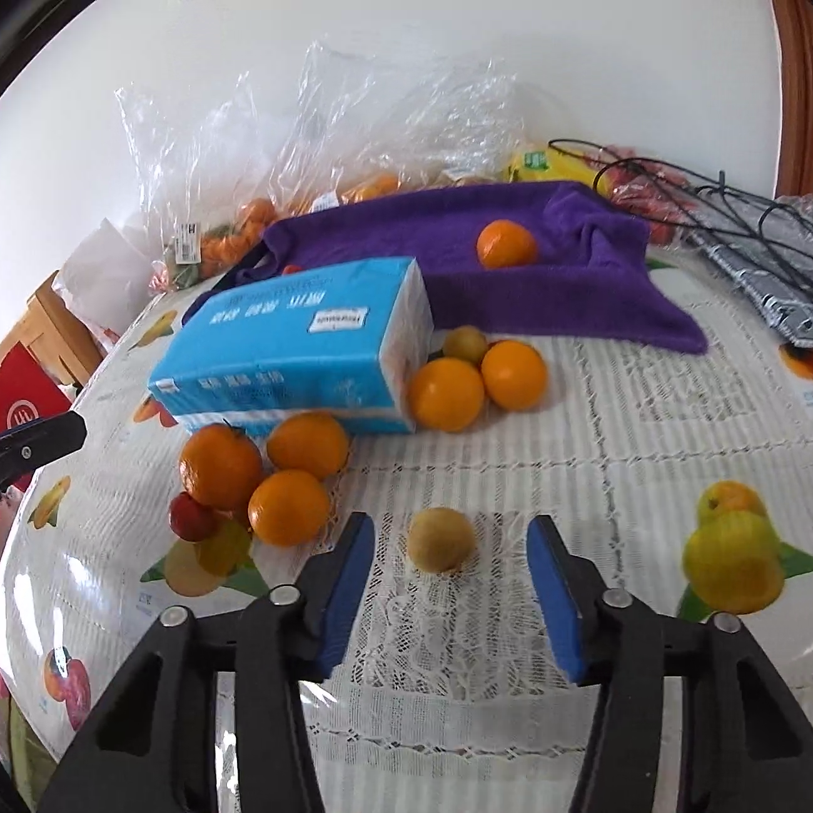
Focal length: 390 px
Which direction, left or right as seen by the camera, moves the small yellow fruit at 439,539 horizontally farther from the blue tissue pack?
right
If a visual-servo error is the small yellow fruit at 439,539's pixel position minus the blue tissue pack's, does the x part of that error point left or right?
right
